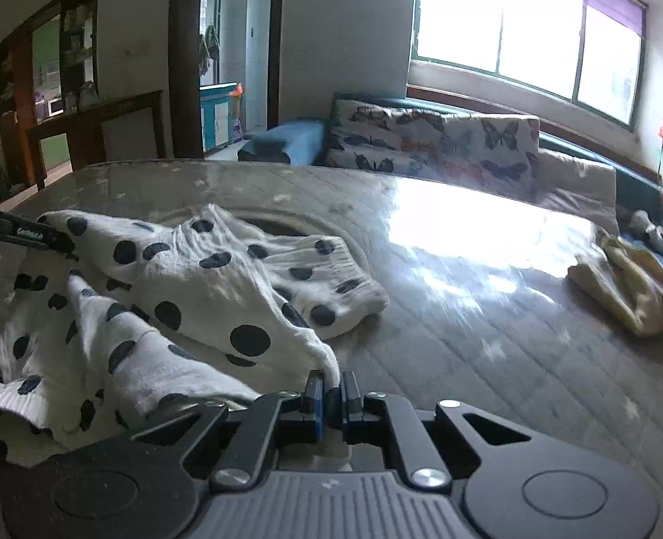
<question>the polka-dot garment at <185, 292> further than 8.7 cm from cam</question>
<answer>Yes</answer>
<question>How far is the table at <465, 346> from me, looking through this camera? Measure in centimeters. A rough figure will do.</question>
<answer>24 cm</answer>
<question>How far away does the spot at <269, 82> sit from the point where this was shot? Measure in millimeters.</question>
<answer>1859 mm</answer>
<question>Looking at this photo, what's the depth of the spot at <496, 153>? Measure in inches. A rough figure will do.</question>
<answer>62 in</answer>
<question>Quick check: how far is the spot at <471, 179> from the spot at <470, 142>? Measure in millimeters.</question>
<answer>199 mm</answer>
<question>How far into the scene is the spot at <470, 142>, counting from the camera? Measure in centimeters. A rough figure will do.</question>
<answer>158 cm</answer>
